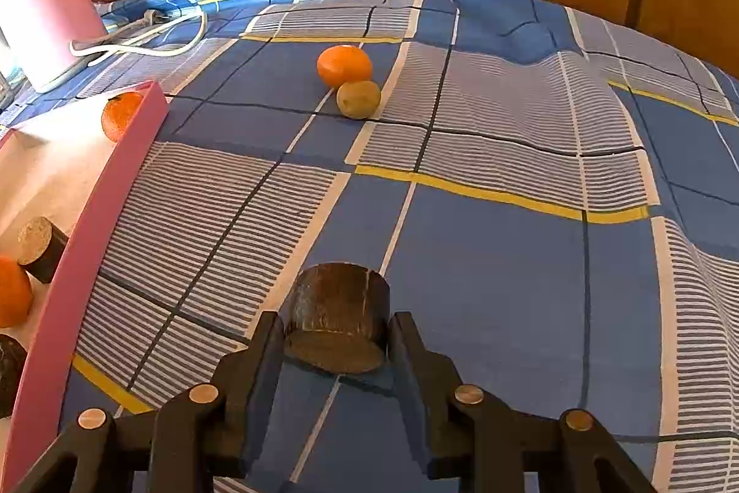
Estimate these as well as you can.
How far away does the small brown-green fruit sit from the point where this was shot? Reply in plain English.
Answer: Around 222 millimetres.
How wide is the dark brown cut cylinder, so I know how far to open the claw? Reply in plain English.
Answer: roughly 32 millimetres
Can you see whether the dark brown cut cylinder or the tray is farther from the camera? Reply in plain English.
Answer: Looks like the tray.
